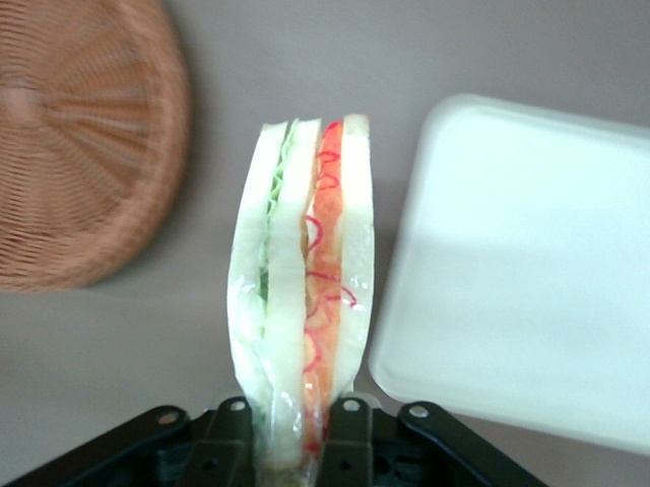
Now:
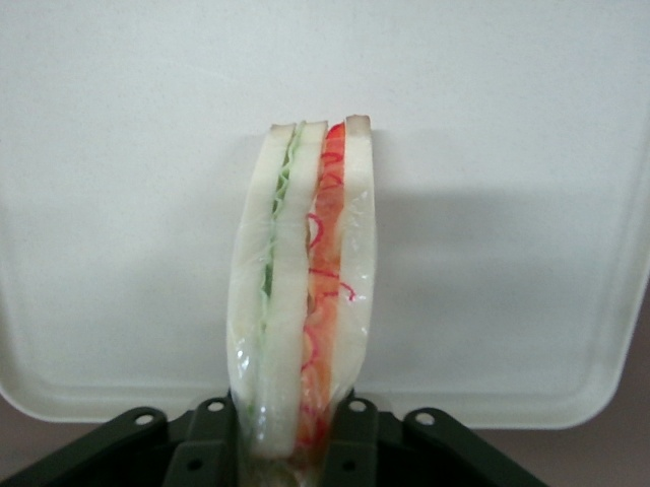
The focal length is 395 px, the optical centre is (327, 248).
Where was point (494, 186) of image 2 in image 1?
out of view
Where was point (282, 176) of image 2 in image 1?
moved
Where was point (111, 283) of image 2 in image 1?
[465, 315]
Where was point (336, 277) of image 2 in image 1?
moved
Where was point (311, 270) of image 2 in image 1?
moved
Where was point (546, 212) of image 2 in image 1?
out of view
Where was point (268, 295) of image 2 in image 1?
moved
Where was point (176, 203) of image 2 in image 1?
[529, 274]
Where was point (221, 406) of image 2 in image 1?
on the gripper
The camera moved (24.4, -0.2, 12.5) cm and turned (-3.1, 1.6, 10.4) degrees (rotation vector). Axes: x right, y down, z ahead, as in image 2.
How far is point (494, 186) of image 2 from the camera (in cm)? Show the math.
Match in image 1: out of view, so can't triangulate
Depth by eye ≈ 21.0 cm
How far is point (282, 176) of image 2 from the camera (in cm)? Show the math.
Match in image 1: it moved, so can't triangulate
Depth by eye ≈ 14.1 cm
